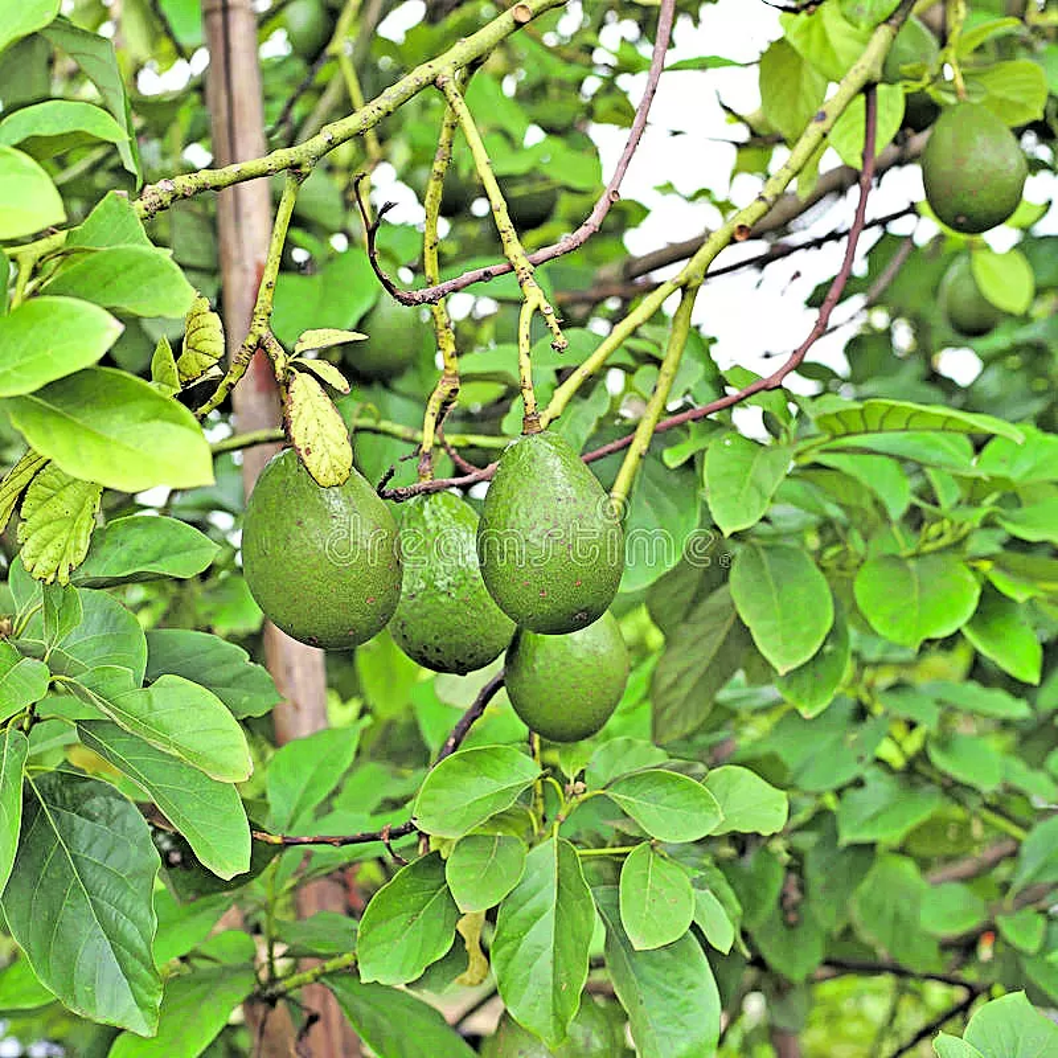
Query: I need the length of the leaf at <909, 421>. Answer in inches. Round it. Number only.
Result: 5
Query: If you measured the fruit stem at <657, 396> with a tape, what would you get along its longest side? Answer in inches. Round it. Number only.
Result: 5
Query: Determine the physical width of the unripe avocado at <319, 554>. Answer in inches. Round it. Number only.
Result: 3
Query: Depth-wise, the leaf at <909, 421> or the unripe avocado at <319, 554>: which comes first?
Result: unripe avocado
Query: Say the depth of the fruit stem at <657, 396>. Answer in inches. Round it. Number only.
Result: 45
